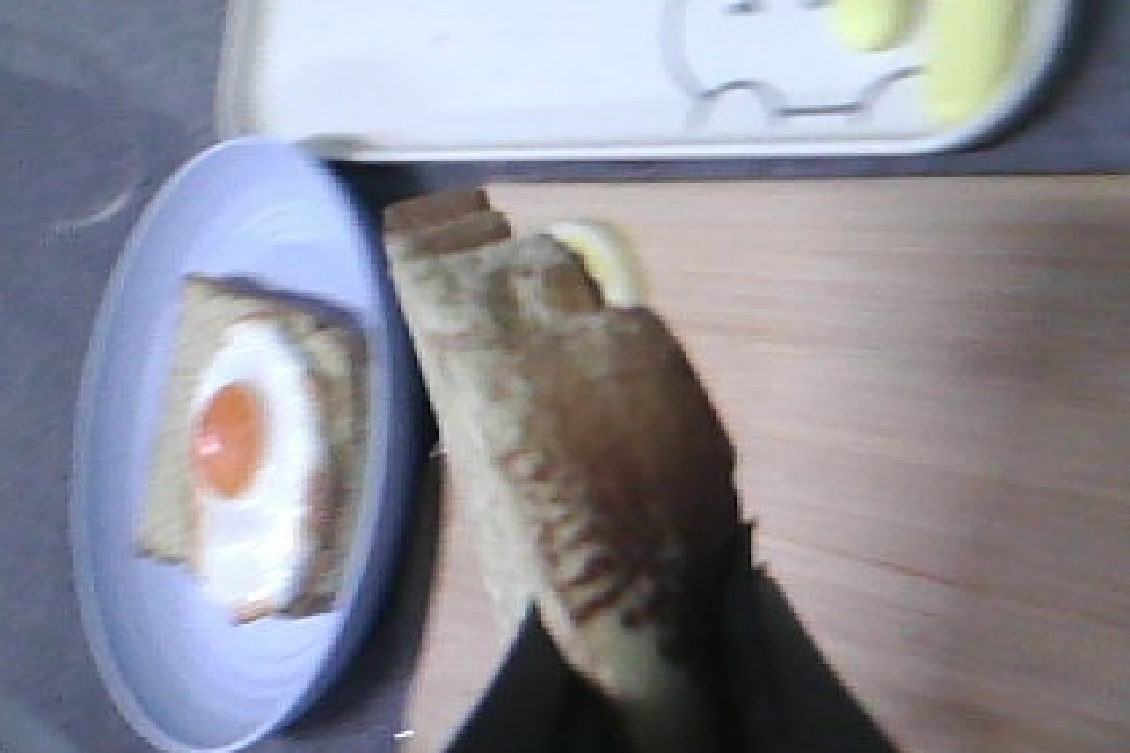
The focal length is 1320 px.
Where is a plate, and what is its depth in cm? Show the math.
Pixel: (203, 684)
Edges: (231, 751), (261, 141)
Size in the image = √((261 - 231)² + (751 - 141)²) = 611 px
Physical size ≈ 21.1 cm
Distance = focal length × physical size / size in the image = 1320 × 21.1 / 611 = 45.6 cm
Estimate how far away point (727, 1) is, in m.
0.361
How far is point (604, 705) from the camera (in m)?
0.099
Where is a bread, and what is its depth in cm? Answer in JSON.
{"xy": [324, 334], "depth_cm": 43.4}
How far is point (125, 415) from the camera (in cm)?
55.1
